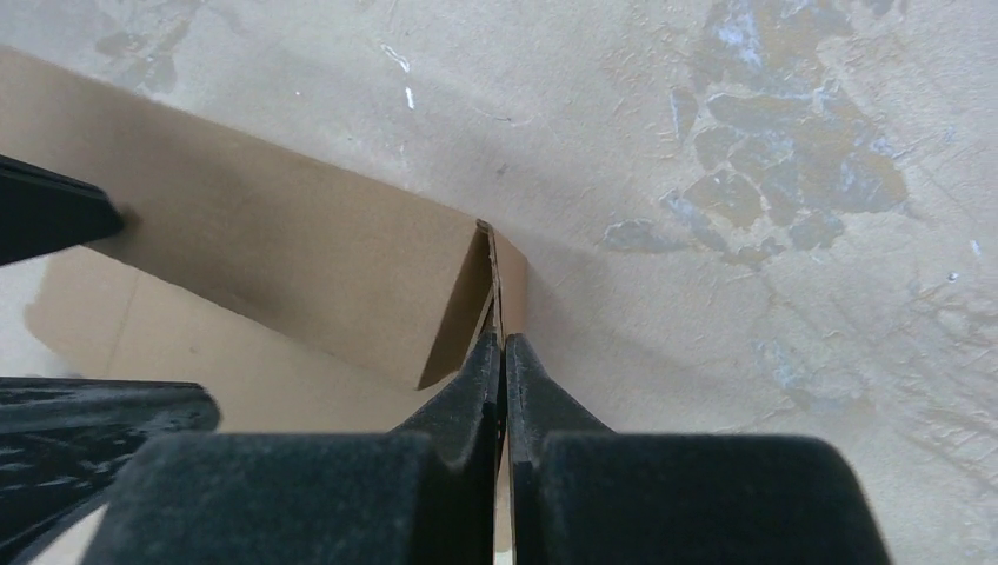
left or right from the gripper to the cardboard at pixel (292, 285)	left
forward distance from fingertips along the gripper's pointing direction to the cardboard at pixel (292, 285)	0.7 centimetres
